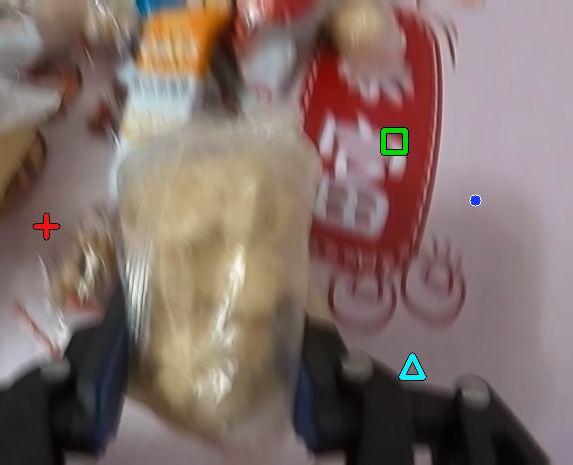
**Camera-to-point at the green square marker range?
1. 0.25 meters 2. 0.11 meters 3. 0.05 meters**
1. 0.25 meters

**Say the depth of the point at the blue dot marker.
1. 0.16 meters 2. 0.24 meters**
2. 0.24 meters

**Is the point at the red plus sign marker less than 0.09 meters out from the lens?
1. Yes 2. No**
2. No

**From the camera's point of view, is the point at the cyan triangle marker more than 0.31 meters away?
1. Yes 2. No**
2. No

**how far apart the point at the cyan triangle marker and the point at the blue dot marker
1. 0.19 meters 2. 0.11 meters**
2. 0.11 meters

